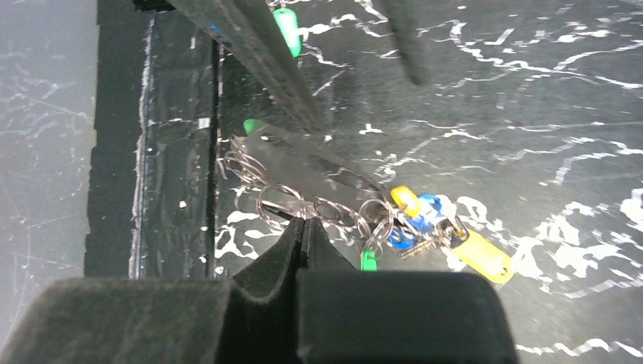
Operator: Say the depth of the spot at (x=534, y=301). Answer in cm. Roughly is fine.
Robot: About 23 cm from the camera.
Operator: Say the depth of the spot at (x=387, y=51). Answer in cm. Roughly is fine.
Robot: About 27 cm from the camera.
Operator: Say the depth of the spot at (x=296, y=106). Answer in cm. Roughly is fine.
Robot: About 11 cm from the camera.
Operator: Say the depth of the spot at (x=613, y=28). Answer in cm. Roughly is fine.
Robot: About 24 cm from the camera.
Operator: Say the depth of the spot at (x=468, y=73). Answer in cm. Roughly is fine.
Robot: About 26 cm from the camera.
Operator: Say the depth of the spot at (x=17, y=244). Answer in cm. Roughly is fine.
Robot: About 31 cm from the camera.
